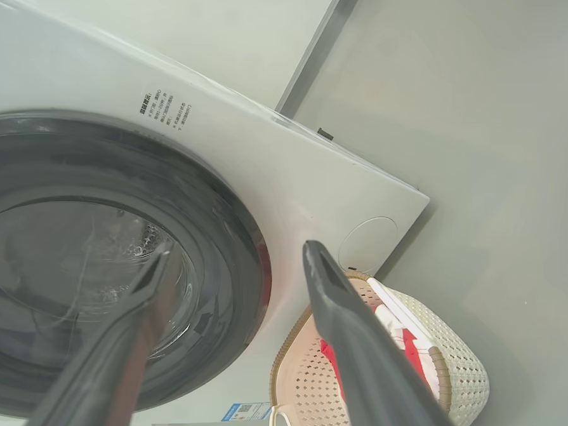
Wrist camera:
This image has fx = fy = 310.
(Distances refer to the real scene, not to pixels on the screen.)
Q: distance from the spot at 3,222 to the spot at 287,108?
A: Approx. 82.0cm.
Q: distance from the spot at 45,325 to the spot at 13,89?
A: Approx. 32.9cm.
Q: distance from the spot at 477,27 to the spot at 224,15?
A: Approx. 54.5cm.
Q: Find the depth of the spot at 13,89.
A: Approx. 26.5cm.
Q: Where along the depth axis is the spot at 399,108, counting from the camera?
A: Approx. 66.6cm.
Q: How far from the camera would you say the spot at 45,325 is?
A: Approx. 41.0cm.
